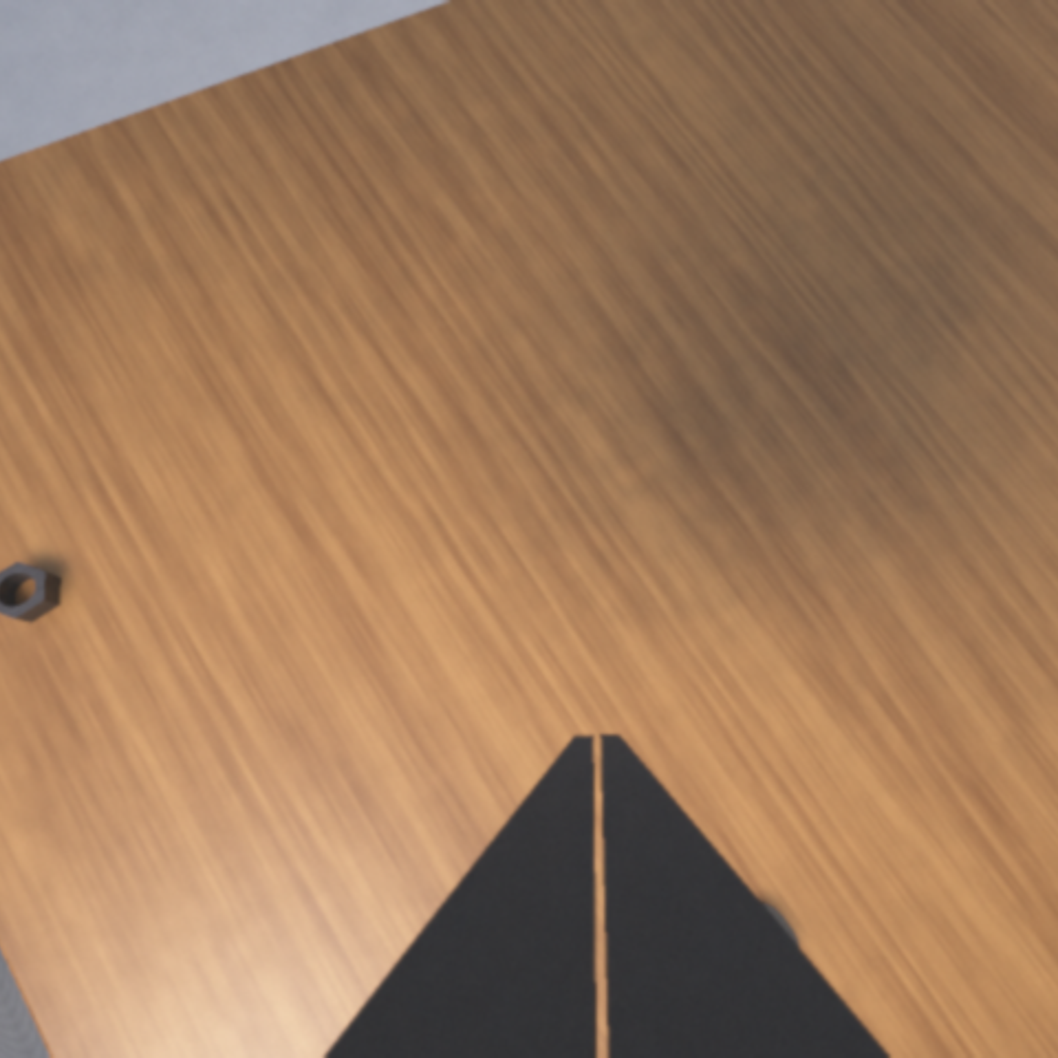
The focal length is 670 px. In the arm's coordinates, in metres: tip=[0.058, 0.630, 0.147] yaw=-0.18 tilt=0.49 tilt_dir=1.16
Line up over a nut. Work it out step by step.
Nut: pixel (12, 583)
Where the gripper would land: (555, 740)
Error right in the picture ≈ -0.174 m
Error up in the picture ≈ 0.053 m
Picture right, in the arm's axes = (cos(yaw), sin(yaw)) = (cos(-0.18), sin(-0.18)) = (0.984, -0.179)
Picture up, in the arm's axes = (-sin(yaw), cos(yaw)) = (0.179, 0.984)
Move = error right × picture right + error up × picture up = -0.174 × (0.984, -0.179) + 0.053 × (0.179, 0.984) = (-0.162, 0.083) m
Goal = tip + move = (0.058, 0.630) + (-0.162, 0.083) = (-0.104, 0.713) m
Length of the move = √((-0.162)² + 0.083²) = 0.182 m
Lined up before moving (within 0.02 m)? 0.182 ≥ 0.02, so no
